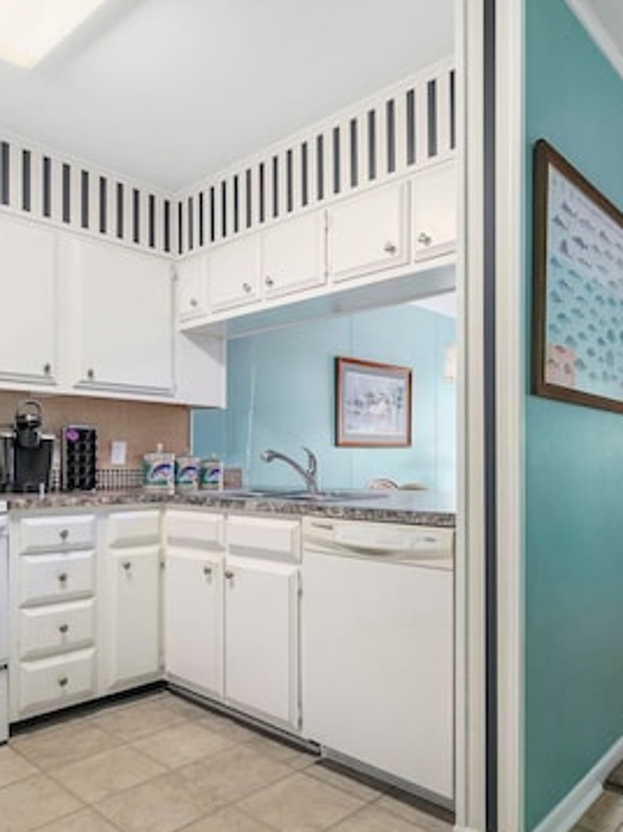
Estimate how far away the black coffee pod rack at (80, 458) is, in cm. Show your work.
Edges: (79, 425), (79, 491)
Real size ~ 30.9 cm
Size in the image = 491 - 425 = 66 px
Focal length ~ 670 px
Depth = focal length * real size / size in the image = 670 * 30.9 / 66 = 313.7 cm
